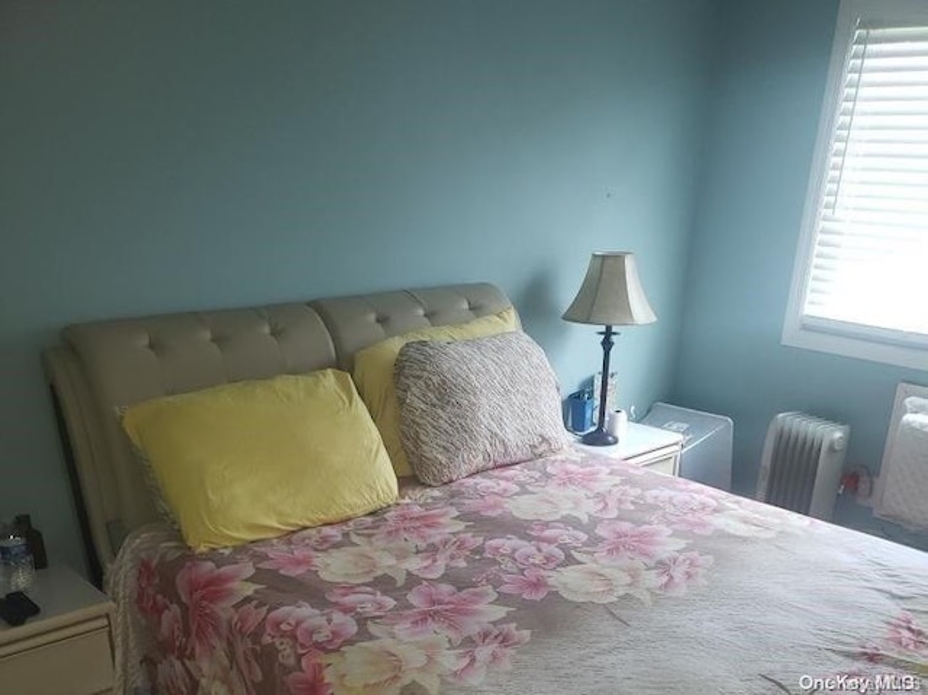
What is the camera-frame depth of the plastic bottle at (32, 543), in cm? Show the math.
Edges: (19, 514), (46, 568)
Physical span across the line of sight ≈ 14.5 cm
Span in pixels = √((46 - 19)² + (568 - 514)²) = 60 px
Focal length ≈ 760 px
Depth = focal length · physical span / span in pixels = 760 · 14.5 / 60 = 183.7 cm
